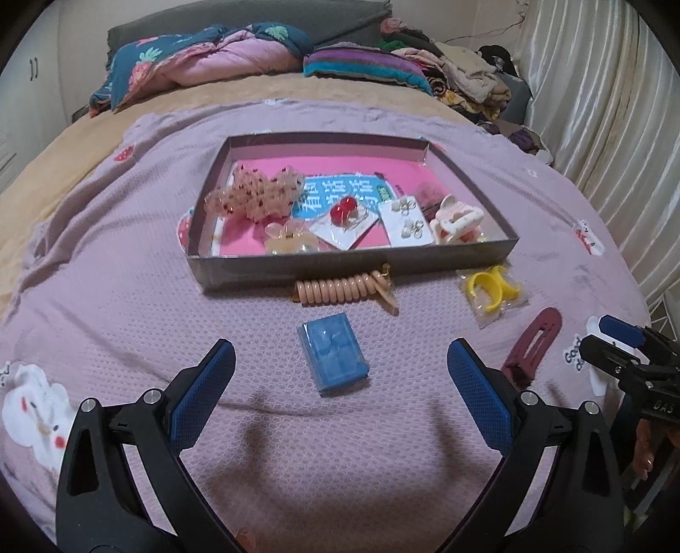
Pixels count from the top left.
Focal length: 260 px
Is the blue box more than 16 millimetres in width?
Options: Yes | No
Yes
